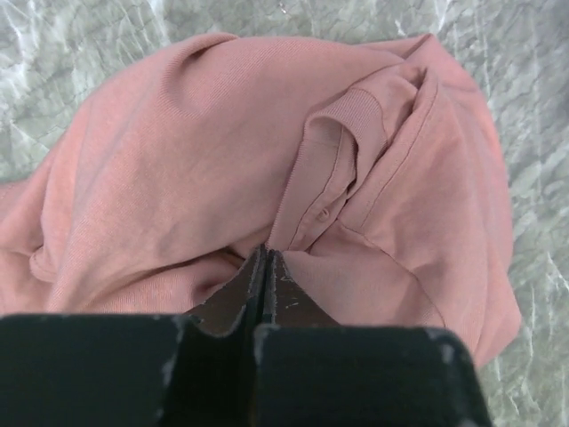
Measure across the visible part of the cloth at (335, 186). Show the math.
True size ≈ 25.4 cm
Edge pixels: (46, 156), (509, 205)
Apparent size = √((509 − 46)² + (205 − 156)²) = 466 px
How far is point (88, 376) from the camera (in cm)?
3.0
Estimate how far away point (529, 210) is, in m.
0.234
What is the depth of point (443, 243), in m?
0.157
